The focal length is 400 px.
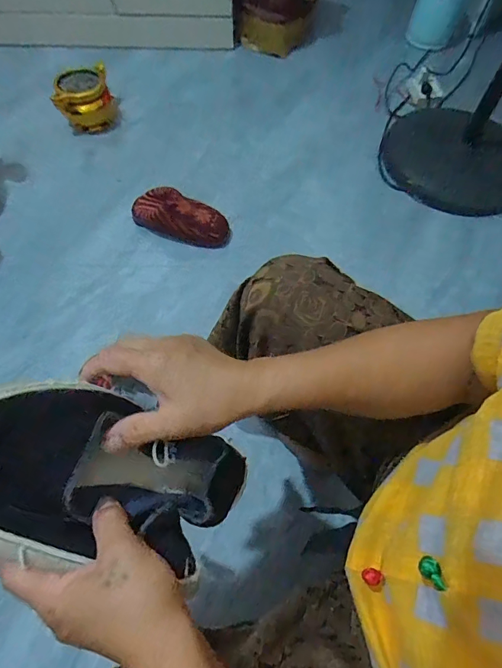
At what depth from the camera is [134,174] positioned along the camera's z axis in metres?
1.216

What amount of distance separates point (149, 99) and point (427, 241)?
955 millimetres

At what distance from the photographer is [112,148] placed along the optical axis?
1249 mm

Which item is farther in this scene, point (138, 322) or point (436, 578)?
point (138, 322)

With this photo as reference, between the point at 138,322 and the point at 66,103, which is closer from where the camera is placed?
the point at 138,322

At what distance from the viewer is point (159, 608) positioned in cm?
24.1

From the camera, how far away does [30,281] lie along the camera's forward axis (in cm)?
96.1

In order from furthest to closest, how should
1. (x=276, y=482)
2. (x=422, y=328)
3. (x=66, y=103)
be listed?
(x=66, y=103), (x=276, y=482), (x=422, y=328)

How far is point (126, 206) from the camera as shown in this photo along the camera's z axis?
1.117m

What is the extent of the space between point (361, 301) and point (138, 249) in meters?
0.727

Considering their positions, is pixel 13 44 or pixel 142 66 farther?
pixel 13 44

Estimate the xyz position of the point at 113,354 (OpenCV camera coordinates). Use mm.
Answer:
(-104, 16, 305)

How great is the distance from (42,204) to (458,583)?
1214 millimetres

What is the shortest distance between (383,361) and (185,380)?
0.161 meters

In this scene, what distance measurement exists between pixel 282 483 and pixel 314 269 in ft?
1.518

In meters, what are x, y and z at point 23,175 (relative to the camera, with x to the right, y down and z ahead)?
(-0.645, -0.452, 1.147)

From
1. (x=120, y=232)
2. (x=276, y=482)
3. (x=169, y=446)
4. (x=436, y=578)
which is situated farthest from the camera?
(x=120, y=232)

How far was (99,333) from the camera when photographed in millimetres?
890

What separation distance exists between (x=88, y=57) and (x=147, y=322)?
141.8 centimetres

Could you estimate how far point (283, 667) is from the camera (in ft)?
1.105

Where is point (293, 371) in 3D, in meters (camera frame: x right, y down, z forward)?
(0.034, 0.030, 0.323)

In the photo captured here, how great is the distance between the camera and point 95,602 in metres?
0.234

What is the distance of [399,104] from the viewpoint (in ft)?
4.261
